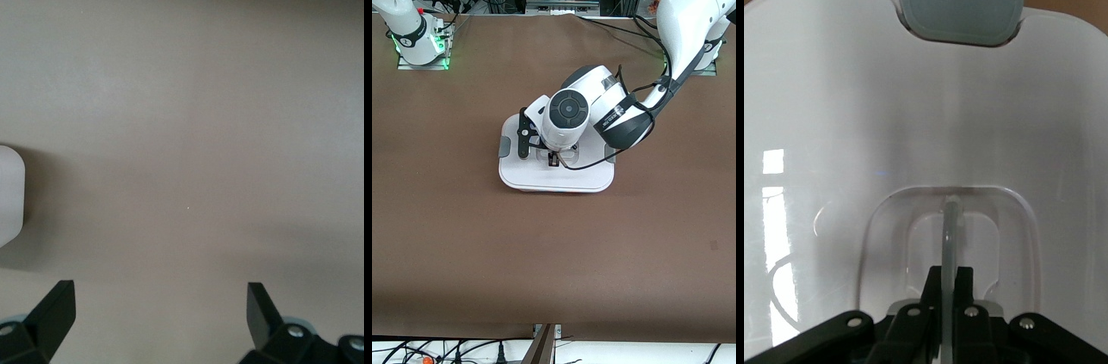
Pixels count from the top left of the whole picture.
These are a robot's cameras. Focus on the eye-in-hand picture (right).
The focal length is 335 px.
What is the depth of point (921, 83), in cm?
20.2
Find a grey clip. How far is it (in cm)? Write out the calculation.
Pixel: (960, 13)
Opposite edges: (900, 5), (1018, 23)
Size in the image = √((1018 − 900)² + (23 − 5)²) = 119 px
Actual size ≈ 7.0 cm
Depth = focal length × actual size / size in the image = 335 × 7.0 / 119 = 19.7 cm
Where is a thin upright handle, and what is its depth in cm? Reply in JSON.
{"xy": [950, 218], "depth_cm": 18.4}
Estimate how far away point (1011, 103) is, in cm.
21.4
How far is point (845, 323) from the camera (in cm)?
10.8
